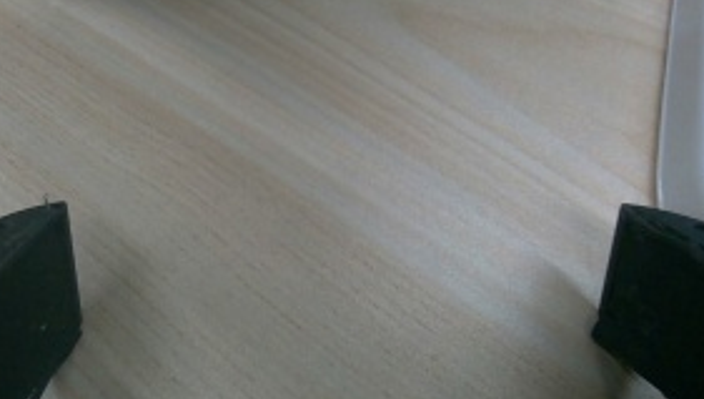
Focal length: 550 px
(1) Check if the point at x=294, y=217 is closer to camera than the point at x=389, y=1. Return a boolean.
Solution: True
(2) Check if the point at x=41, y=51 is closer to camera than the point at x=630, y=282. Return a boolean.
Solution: False
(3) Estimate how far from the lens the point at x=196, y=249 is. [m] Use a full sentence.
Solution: Judging by eye, the point at x=196, y=249 is 0.100 metres from the camera.
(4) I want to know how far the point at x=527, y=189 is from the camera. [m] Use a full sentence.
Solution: The camera sees the point at x=527, y=189 at a depth of 0.112 metres.
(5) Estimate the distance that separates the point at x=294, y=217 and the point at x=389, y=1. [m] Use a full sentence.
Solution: distance from the point at x=294, y=217 to the point at x=389, y=1 is roughly 0.061 metres
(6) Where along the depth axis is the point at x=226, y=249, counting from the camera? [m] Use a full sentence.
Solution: The distance from the camera to the point at x=226, y=249 comes out to 0.101 metres.
